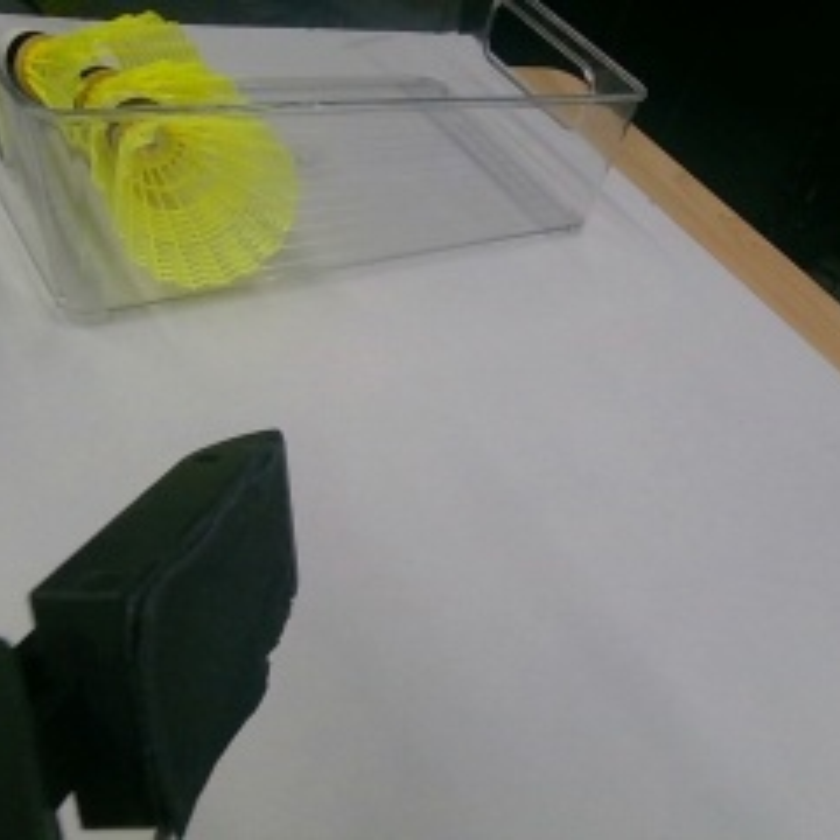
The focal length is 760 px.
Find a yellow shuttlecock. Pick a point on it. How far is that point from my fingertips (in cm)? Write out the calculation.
Where the fingertips would meet: at (586, 478), depth ≈ 11.2 cm
Yellow shuttlecock: at (190, 166), depth ≈ 23.7 cm
Ahead = object depth - fingertip depth = 23.7 - 11.2 = 12.5 cm
Right of the fingertips ≈ -11.4 cm
Down from the fingertips ≈ -8.9 cm
Distance = √(ahead² + right² + down²) = √(12.5² + (-11.4)² + (-8.9)²) = 19.1 cm
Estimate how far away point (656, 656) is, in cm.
24.2
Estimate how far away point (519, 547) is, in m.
0.254
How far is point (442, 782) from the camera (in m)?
0.196
